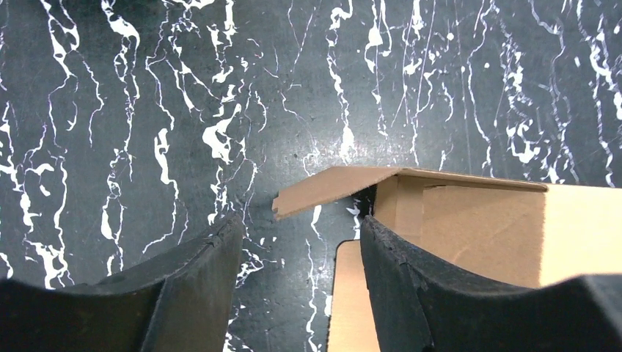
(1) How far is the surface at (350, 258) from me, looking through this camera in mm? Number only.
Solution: 310
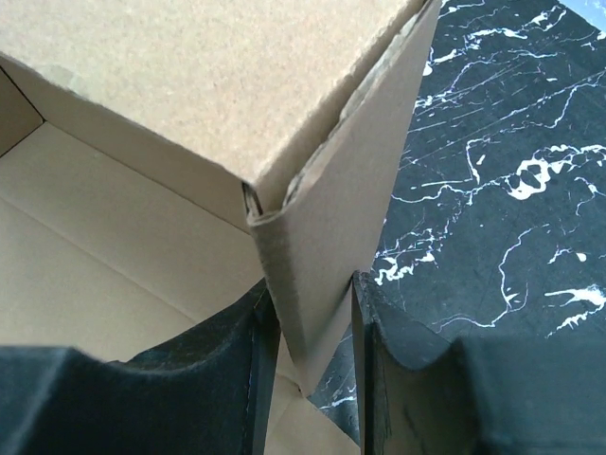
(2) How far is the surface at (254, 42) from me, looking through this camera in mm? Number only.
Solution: 73
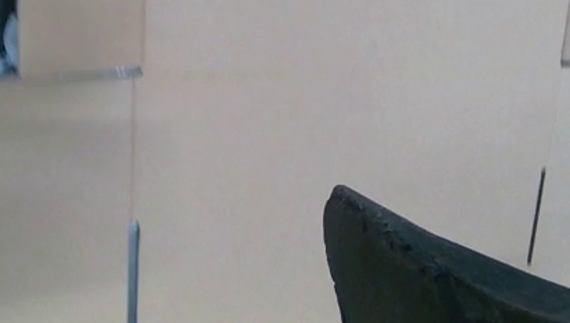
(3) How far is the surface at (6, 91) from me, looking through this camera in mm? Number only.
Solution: 195
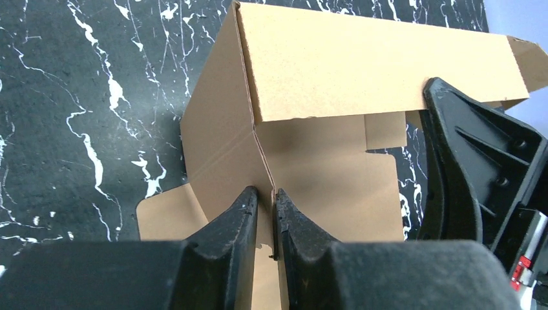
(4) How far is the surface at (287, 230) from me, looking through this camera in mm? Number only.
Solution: 87
